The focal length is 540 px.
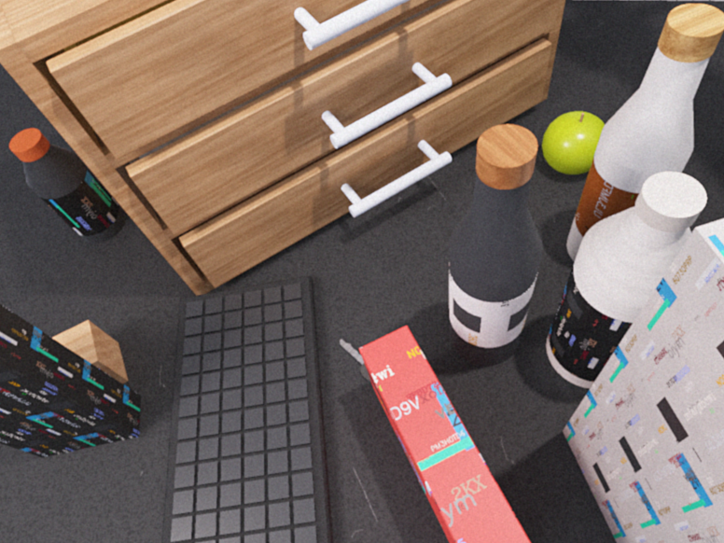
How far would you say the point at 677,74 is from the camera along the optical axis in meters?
0.318

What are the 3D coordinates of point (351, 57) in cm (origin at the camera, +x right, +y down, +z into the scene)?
(-0.8, -16.5, 41.4)

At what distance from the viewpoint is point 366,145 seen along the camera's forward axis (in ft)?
1.600

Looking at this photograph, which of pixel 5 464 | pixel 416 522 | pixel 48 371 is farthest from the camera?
pixel 5 464

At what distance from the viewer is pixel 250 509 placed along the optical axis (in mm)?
407

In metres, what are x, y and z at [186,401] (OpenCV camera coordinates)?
(-0.150, 0.111, 0.460)

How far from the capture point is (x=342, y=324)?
0.496 metres

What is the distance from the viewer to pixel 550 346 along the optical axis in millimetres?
438

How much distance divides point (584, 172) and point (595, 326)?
8.98 inches

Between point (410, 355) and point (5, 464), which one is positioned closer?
point (410, 355)

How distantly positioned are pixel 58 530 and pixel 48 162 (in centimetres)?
32.3

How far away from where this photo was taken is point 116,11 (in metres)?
0.312

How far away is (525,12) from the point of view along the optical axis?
1.553 feet

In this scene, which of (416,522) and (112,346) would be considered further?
(112,346)

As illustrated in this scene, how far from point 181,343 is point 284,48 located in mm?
275

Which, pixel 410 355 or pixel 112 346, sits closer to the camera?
pixel 410 355

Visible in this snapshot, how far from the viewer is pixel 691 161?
53.3cm

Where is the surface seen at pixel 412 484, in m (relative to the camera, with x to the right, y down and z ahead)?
(0.039, 0.165, 0.416)

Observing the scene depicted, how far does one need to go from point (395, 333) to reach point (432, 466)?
0.310 feet

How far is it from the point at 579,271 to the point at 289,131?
9.50 inches

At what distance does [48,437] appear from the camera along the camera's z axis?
432 mm

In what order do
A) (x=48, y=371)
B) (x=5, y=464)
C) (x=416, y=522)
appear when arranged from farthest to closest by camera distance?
(x=5, y=464)
(x=416, y=522)
(x=48, y=371)

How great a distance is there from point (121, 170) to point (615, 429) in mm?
388
